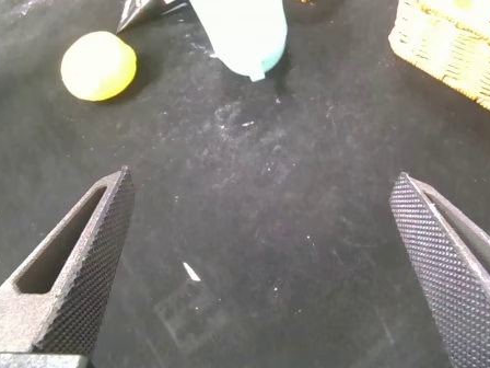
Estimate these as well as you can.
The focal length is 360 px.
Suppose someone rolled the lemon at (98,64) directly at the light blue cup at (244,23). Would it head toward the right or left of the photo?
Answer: Right.
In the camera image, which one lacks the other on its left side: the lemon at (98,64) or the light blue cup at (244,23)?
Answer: The lemon.
